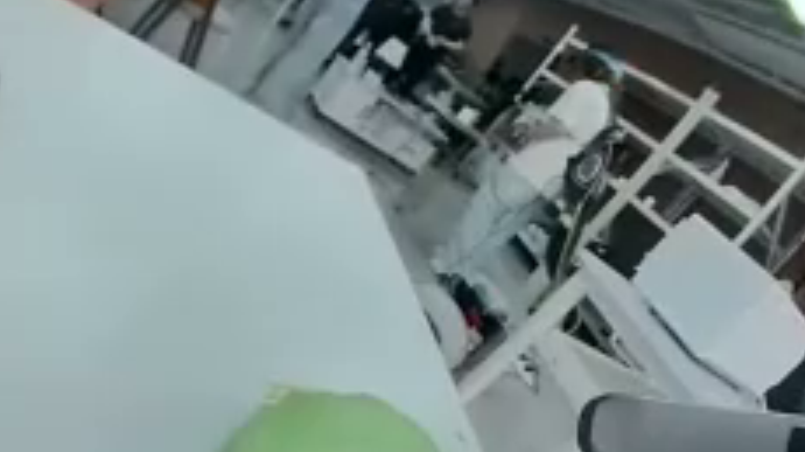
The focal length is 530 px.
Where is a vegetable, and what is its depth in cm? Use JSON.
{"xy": [330, 432], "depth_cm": 17.7}
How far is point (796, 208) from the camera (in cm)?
304.2
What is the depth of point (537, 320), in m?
1.36
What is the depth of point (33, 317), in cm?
20.1
